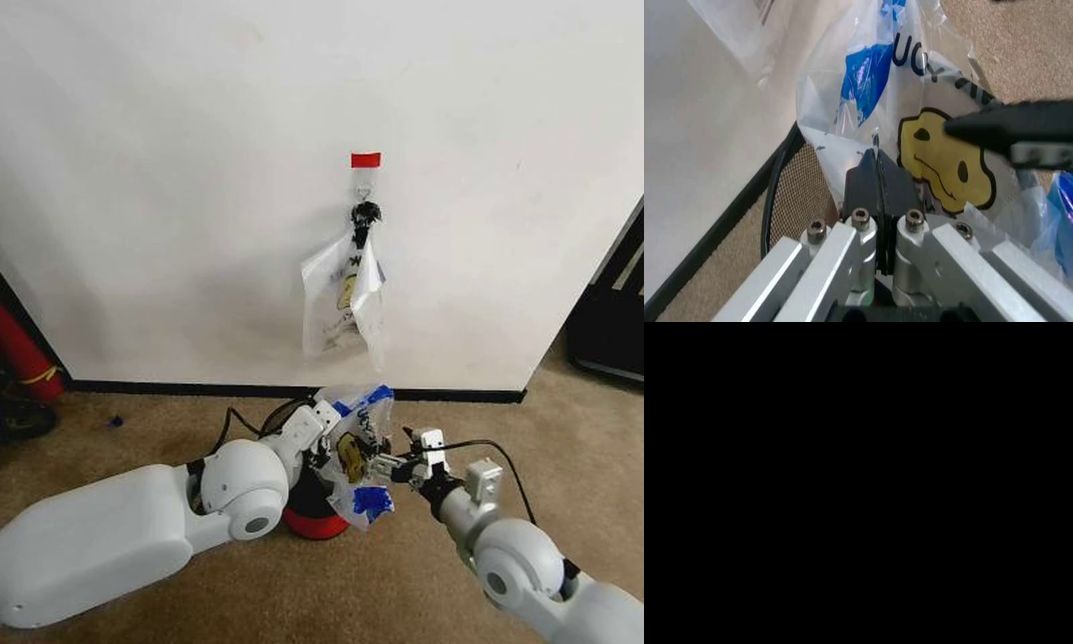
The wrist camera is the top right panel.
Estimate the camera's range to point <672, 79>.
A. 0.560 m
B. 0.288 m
B. 0.288 m

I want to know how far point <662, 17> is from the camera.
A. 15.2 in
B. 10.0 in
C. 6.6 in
B. 10.0 in

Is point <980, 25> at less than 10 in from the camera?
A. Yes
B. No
B. No

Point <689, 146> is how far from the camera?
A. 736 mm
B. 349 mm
B. 349 mm

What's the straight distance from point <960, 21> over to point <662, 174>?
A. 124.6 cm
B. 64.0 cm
B. 64.0 cm

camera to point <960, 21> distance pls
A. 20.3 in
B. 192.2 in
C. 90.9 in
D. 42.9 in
A. 20.3 in

